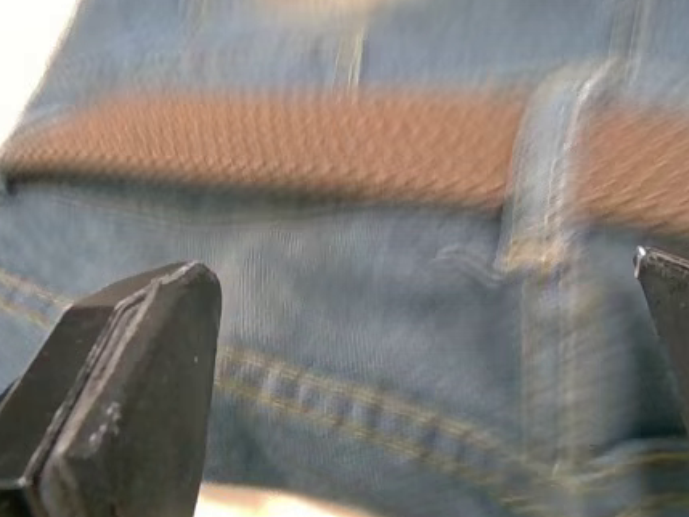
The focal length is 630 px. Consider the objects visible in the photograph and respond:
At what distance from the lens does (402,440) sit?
109mm

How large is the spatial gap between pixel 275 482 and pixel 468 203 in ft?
0.217

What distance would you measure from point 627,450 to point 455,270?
42 mm

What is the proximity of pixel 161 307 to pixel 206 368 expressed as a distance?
17 mm

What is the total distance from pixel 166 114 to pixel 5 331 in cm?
6.6

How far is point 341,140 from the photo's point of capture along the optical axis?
0.142 meters

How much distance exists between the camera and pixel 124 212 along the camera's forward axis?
163 mm

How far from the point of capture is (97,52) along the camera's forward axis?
237 mm

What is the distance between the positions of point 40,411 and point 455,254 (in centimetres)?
7.6

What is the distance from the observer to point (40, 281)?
6.27 inches

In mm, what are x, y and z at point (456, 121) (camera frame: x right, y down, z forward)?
(25, -30, 135)

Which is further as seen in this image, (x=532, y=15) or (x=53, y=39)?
(x=53, y=39)

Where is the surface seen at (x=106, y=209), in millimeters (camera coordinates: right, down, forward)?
(-61, -13, 165)

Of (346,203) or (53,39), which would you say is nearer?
(346,203)

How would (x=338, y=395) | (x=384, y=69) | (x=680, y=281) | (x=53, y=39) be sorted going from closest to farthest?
(x=680, y=281), (x=338, y=395), (x=384, y=69), (x=53, y=39)

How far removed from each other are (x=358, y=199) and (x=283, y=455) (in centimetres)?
5.3

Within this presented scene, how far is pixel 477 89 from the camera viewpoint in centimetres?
14.1

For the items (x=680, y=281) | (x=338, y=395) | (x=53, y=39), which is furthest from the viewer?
(x=53, y=39)

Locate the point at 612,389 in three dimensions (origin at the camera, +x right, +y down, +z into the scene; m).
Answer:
(0.043, 0.021, 0.098)

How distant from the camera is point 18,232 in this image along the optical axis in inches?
6.65

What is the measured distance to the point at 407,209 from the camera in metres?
0.126

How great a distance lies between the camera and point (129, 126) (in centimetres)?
16.7
